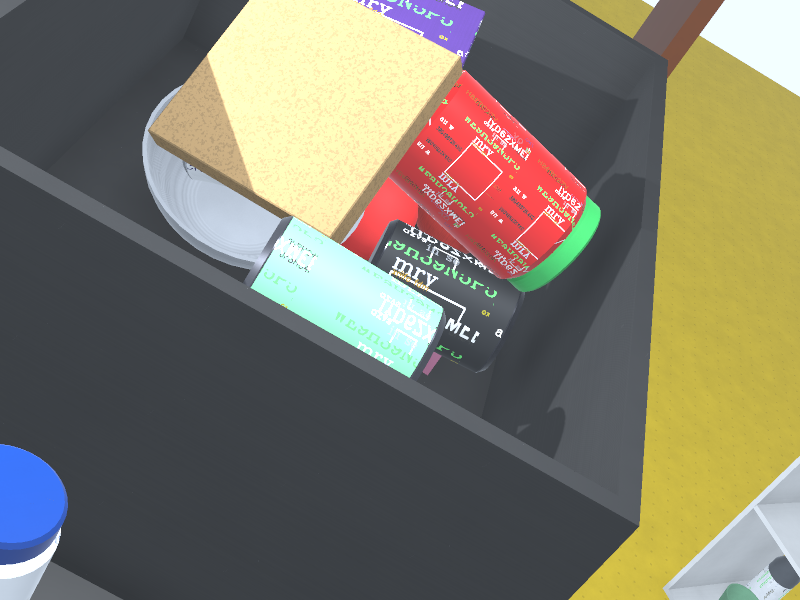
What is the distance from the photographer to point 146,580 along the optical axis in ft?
2.138

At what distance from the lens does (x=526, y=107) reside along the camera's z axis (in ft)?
3.588

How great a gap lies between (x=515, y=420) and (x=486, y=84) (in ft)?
1.253

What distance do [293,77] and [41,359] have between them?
24.6 cm

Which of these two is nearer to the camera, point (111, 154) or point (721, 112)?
point (111, 154)

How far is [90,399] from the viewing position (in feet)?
1.936

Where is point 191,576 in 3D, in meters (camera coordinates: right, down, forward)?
(-0.111, 0.147, 0.642)

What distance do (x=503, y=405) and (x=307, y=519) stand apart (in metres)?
0.308

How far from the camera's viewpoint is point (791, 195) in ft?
14.209

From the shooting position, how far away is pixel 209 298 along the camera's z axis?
0.542 meters

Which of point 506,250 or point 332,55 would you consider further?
point 506,250

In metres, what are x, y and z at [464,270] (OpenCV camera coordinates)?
(0.046, -0.021, 0.854)

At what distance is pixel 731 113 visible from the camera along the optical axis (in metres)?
4.657

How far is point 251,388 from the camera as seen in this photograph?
1.854 feet

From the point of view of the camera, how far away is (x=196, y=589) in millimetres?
647

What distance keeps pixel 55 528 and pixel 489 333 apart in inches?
15.61

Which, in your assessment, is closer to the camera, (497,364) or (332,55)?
(332,55)
